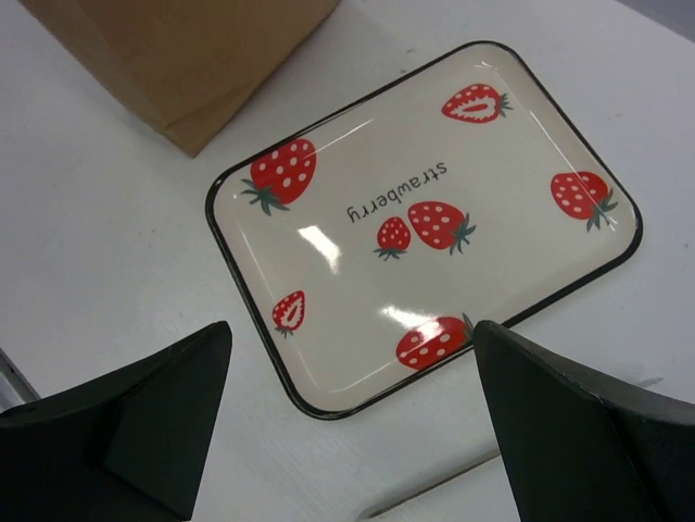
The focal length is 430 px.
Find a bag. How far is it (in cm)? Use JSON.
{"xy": [196, 65], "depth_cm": 36.1}
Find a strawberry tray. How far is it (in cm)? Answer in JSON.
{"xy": [424, 218], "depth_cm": 41.1}
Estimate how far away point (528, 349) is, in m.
0.119
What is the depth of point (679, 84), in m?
0.425
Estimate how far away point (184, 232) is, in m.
0.431
